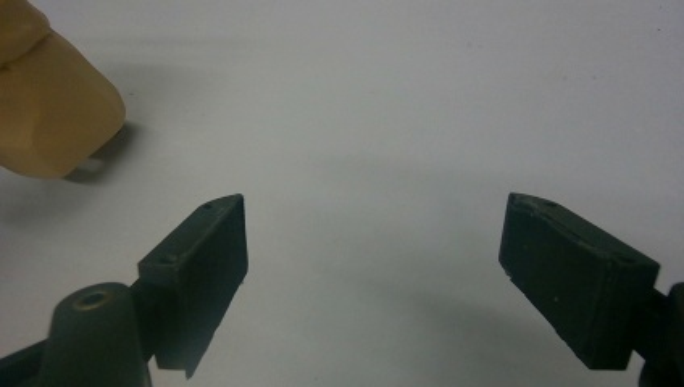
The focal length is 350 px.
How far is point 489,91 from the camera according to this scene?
0.175 m

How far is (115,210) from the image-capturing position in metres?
0.203

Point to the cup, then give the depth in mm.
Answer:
(50, 113), 179 mm

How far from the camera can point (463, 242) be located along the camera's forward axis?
0.142m

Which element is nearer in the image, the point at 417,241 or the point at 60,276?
the point at 417,241

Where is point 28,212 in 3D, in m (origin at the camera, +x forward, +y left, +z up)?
(0.223, 0.200, -0.012)

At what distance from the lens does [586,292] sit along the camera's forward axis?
67mm

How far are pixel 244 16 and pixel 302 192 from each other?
0.175 metres

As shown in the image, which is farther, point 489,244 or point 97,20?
point 97,20

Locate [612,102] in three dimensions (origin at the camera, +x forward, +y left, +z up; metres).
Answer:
(0.155, -0.121, 0.040)

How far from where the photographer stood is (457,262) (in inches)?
5.49

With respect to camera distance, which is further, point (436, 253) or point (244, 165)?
point (244, 165)

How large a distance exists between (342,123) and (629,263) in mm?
147

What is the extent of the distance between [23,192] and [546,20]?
1.118 feet

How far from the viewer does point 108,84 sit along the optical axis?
0.693 feet

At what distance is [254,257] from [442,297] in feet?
0.282

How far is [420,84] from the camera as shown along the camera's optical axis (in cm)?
18.9

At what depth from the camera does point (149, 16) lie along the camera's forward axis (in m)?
0.313
